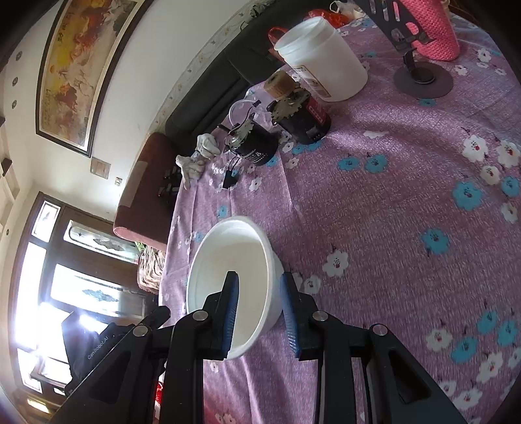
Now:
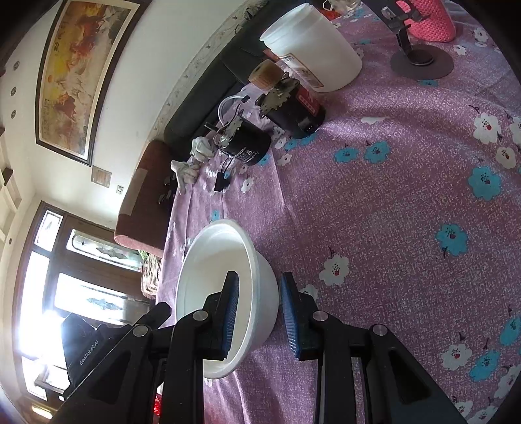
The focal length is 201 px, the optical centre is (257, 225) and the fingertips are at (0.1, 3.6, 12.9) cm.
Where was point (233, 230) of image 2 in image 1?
[247, 226]
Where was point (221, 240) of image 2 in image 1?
[235, 234]
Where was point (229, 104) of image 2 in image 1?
[239, 106]
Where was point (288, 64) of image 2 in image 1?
[300, 74]
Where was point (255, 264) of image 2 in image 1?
[270, 254]
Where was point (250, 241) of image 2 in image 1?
[265, 235]
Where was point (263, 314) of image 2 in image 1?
[274, 300]
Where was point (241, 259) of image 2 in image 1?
[251, 252]
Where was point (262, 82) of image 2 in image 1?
[276, 92]
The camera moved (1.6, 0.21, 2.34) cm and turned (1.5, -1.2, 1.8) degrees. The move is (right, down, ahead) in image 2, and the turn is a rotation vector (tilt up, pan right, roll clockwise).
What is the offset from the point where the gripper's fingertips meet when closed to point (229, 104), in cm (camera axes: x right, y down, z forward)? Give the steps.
Same point in image 1: (239, 106)
Lens distortion: too large to triangulate
Depth ≈ 26.6 cm
Right of the camera ≈ -4.3 cm
Down from the camera ≈ -18.6 cm
Offset = (right, down, depth) - fingertips = (-4.3, -18.6, 26.6) - (0.1, 3.6, 12.9) = (-4.4, -22.2, 13.7) cm
Between the fingers? no
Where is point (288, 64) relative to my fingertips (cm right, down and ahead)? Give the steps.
Same point in image 1: (300, 74)
Lens distortion: too large to triangulate
Depth ≈ 17.9 cm
Right of the camera ≈ 3.8 cm
Down from the camera ≈ -19.1 cm
Offset = (right, down, depth) - fingertips = (3.8, -19.1, 17.9) - (0.1, 3.6, 12.9) = (3.7, -22.7, 5.0) cm
Between the fingers? no
